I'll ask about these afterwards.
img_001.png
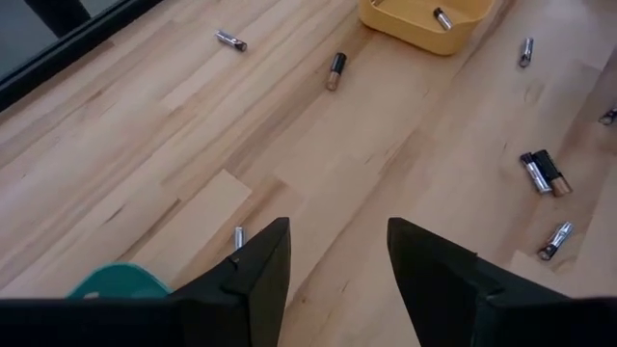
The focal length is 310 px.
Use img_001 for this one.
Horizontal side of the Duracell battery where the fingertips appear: left
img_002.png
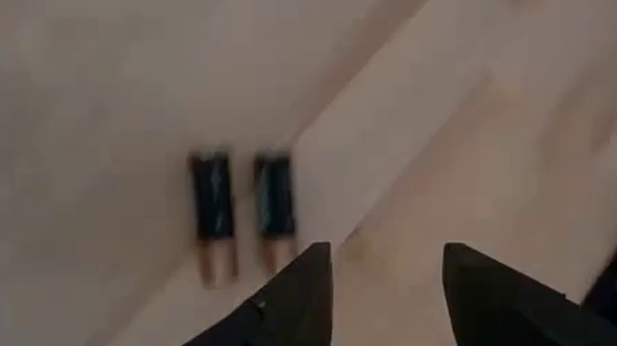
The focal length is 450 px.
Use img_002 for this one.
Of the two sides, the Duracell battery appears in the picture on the left.
